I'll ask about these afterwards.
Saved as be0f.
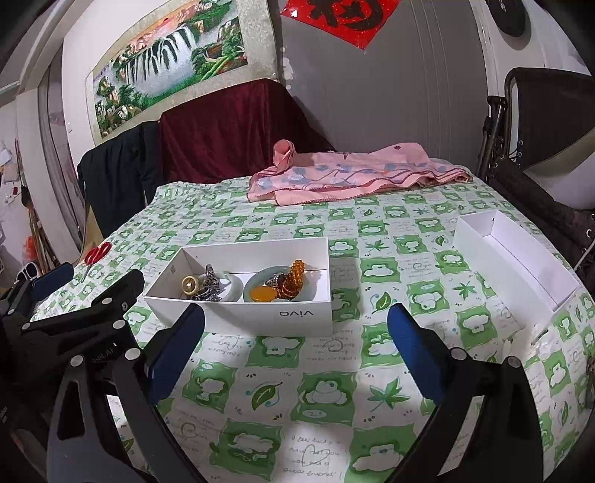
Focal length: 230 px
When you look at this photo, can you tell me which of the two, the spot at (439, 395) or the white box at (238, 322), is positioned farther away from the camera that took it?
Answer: The white box at (238, 322)
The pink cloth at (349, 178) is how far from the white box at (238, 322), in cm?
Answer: 37.7cm
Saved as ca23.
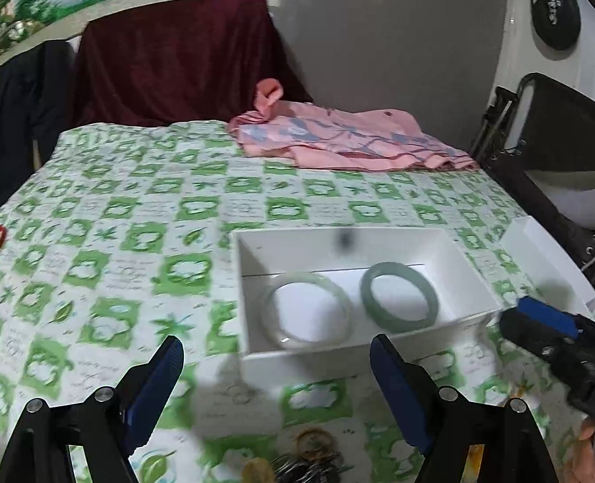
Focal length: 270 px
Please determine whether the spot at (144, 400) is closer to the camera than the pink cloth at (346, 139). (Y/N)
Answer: Y
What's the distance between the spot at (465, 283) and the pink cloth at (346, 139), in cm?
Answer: 33.5cm
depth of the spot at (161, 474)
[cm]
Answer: 8.8cm
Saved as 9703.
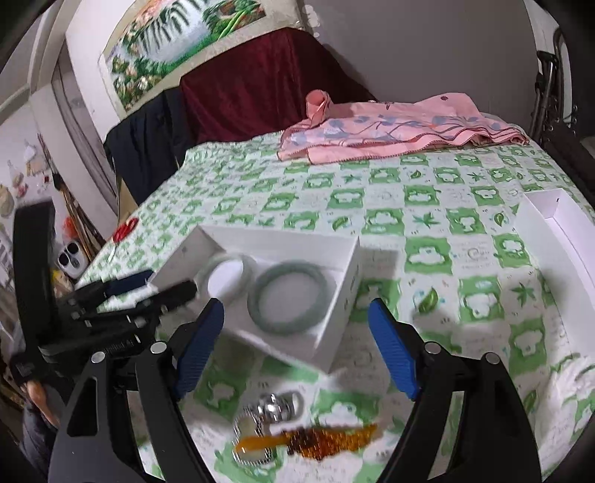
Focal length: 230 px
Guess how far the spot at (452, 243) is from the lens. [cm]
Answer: 17.9cm
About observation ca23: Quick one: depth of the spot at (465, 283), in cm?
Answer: 19.5cm
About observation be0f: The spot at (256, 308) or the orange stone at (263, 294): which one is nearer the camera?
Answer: The spot at (256, 308)
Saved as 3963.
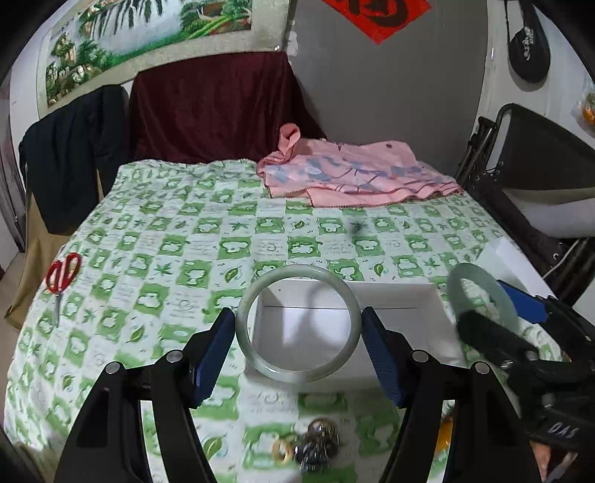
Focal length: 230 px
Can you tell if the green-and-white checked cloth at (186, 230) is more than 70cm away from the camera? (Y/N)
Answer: N
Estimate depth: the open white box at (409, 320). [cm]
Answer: 23.0cm
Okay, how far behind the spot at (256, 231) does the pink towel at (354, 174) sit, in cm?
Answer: 13.7cm
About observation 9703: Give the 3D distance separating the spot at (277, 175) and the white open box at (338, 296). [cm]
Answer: 28.5cm
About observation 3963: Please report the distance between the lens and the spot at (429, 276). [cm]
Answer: 28.3cm
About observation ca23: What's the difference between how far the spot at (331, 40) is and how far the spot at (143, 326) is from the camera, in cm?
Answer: 43.5cm
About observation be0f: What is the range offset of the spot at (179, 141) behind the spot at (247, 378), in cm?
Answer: 46.7cm
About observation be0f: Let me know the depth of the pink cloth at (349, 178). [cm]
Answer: 45.7cm
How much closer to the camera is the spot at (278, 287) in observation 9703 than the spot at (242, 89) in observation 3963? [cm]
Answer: 20.9cm
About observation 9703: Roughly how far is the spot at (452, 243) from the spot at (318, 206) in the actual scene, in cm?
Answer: 16.7cm
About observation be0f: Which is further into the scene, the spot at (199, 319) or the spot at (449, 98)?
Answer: The spot at (449, 98)
